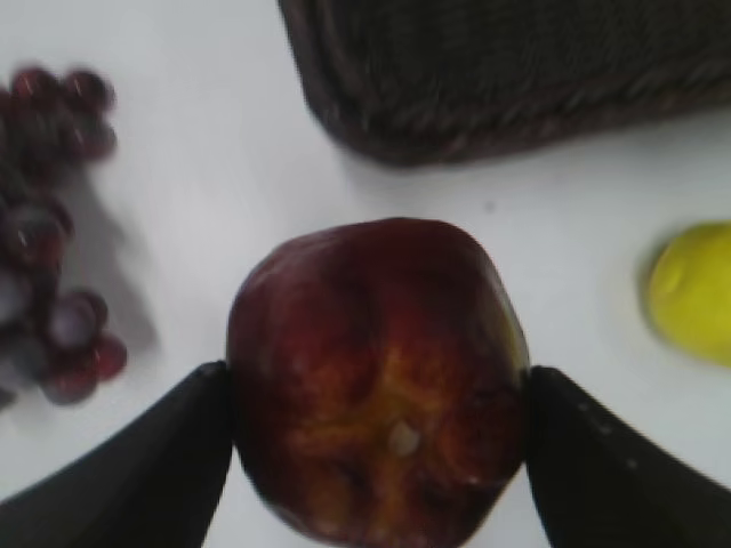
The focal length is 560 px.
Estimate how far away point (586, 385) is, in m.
0.34
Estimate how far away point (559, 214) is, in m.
0.34
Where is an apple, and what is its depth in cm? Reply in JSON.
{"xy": [377, 351], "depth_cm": 9.8}
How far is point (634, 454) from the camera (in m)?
0.08
